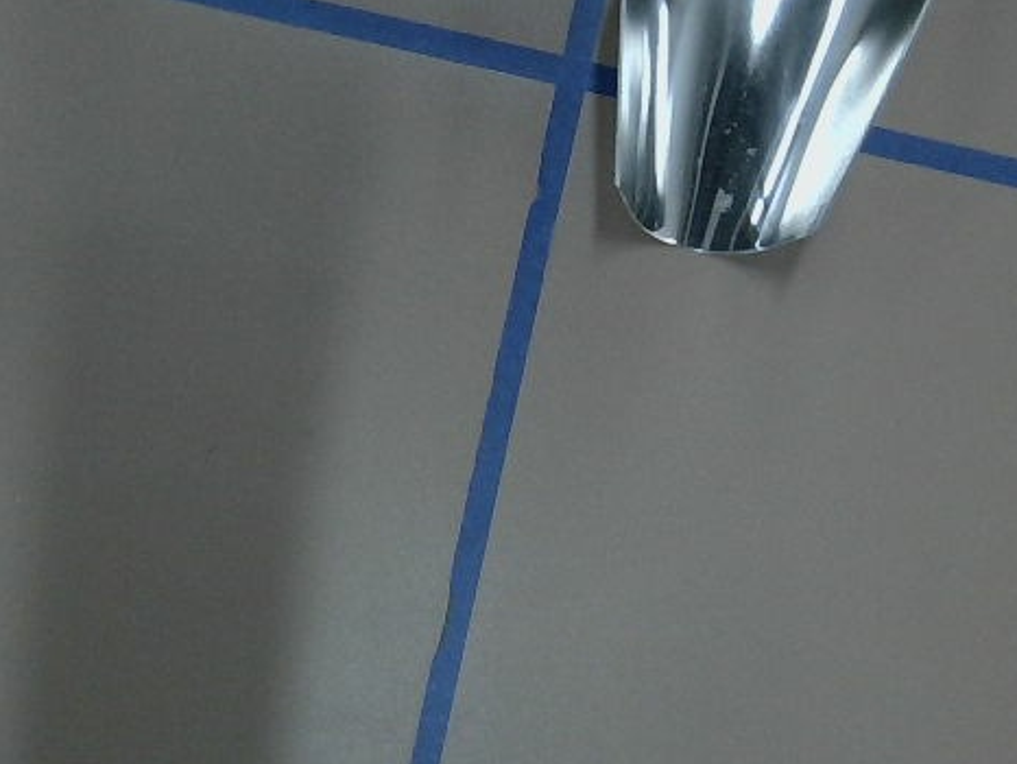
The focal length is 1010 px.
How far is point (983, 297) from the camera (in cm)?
35.0
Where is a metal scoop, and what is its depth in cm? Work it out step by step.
Position in the image: (780, 18)
Endpoints: (620, 31), (910, 40)
Size in pixels = √((910 − 620)² + (40 − 31)²) = 290 px
True size ≈ 9.0 cm
Depth = focal length × true size ÷ size in pixels = 1010 × 9.0 ÷ 290 = 31.3 cm
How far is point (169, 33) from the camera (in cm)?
33.0
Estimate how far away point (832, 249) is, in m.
0.346
